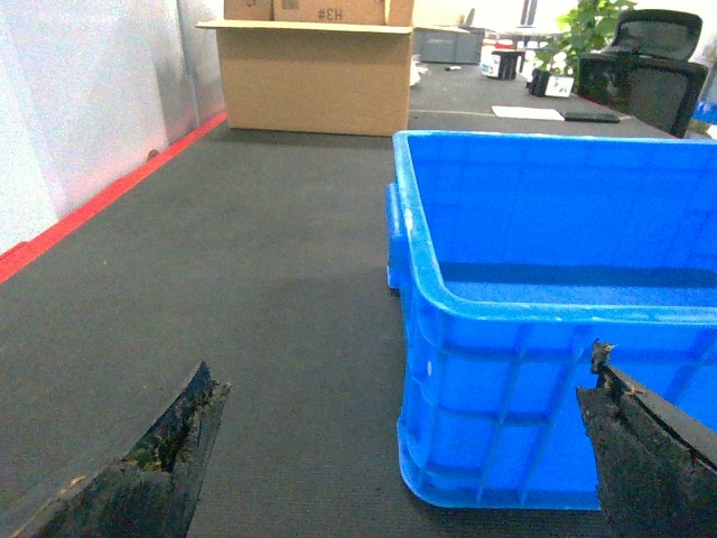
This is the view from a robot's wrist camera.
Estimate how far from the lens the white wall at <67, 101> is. 73 cm
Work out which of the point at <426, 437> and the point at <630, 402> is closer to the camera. the point at <630, 402>
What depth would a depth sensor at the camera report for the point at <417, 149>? 51 cm
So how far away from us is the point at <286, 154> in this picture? 102 cm
